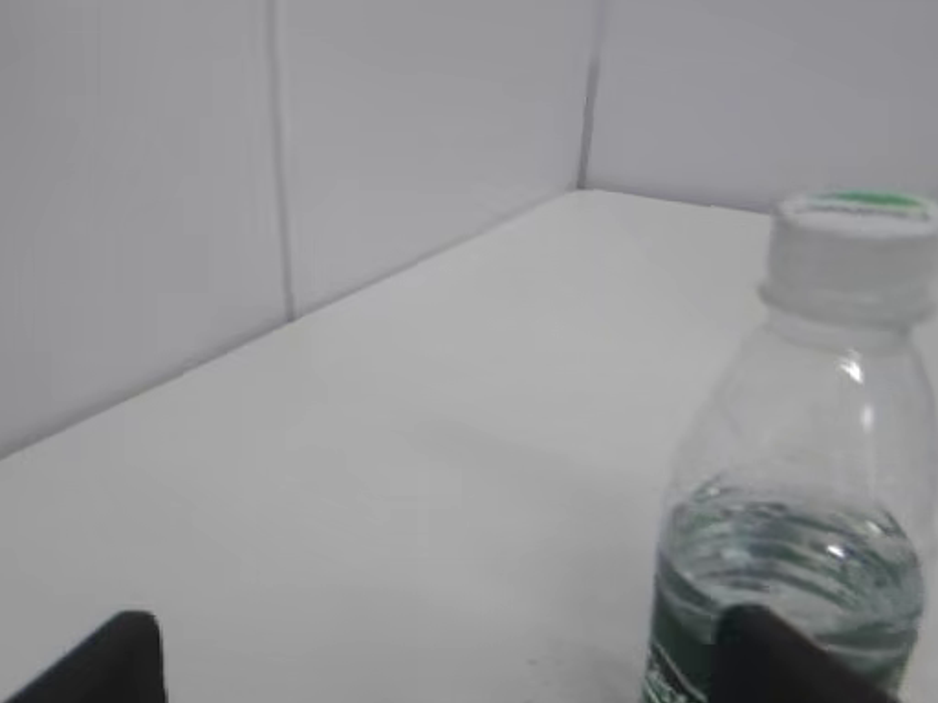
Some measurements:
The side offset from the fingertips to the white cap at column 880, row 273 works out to 0.088 metres right.
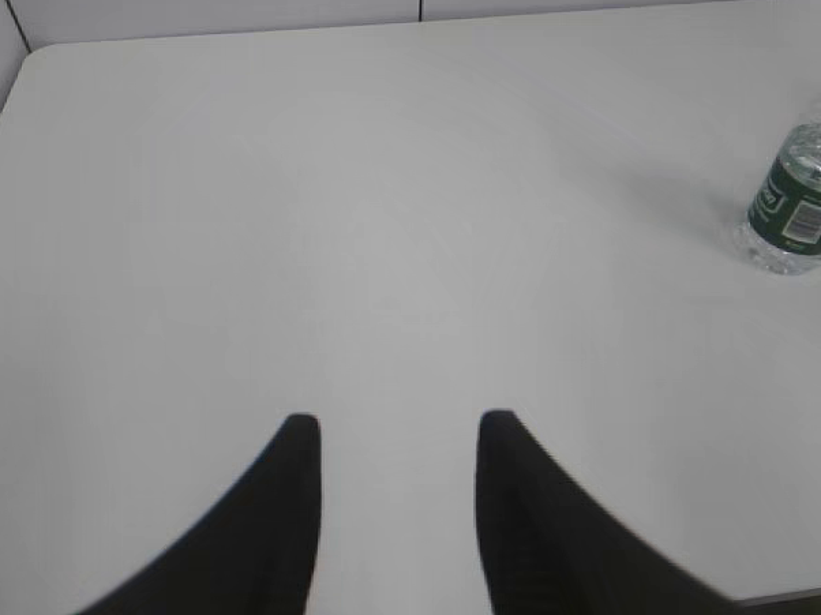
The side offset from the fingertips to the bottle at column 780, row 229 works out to 0.249 metres right.
